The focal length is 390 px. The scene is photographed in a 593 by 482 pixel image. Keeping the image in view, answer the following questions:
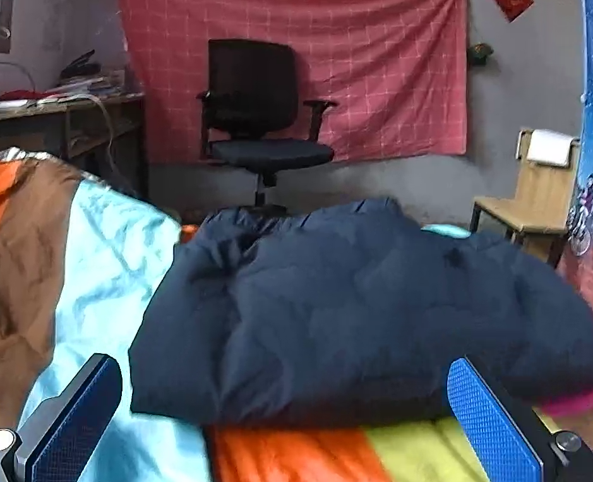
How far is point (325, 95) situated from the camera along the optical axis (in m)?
1.95

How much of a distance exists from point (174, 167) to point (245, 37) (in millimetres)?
791

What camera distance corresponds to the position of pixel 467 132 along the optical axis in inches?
85.28

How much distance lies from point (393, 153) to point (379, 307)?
195.0cm

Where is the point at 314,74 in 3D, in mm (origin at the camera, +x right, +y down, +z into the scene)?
(100, -872, 1899)

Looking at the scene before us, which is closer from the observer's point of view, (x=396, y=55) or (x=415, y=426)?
(x=415, y=426)

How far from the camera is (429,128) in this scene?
2.13 metres

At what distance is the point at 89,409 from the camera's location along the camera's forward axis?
8.4cm

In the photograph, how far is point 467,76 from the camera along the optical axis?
6.674ft

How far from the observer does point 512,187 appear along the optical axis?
234.3 cm

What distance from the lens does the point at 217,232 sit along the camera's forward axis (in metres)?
0.44

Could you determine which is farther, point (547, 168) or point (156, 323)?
point (547, 168)

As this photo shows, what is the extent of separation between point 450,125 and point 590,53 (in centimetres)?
121.4

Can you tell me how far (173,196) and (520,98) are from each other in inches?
88.80

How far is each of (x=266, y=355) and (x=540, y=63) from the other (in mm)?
2739

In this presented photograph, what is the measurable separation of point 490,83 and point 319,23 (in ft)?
3.71

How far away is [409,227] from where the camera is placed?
0.43m

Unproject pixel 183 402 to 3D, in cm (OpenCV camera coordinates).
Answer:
(-9.2, 13.2, 29.0)

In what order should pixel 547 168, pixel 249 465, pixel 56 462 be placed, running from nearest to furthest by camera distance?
pixel 56 462 < pixel 249 465 < pixel 547 168

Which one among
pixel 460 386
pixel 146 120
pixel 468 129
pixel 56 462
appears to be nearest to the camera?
pixel 56 462

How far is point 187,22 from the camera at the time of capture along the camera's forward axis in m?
1.66

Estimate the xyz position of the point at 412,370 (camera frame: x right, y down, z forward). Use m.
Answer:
(0.099, 0.108, 0.304)
